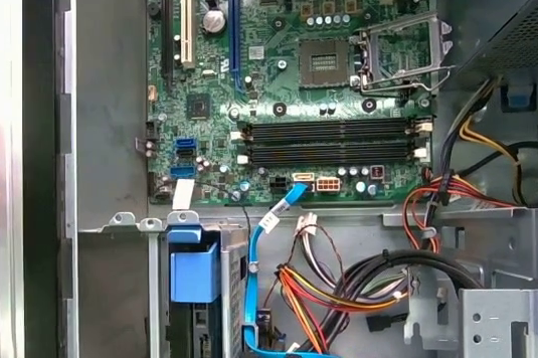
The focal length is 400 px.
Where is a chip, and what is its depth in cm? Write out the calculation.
Position in the image: (197, 102)
Opposite edges: (198, 94), (198, 119)
Size in the image = 119 − 94 = 25 px
Actual size ≈ 2.2 cm
Distance = focal length × actual size / size in the image = 400 × 2.2 / 25 = 35.2 cm
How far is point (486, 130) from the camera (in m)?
0.329
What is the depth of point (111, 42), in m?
0.302
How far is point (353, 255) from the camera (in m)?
0.343
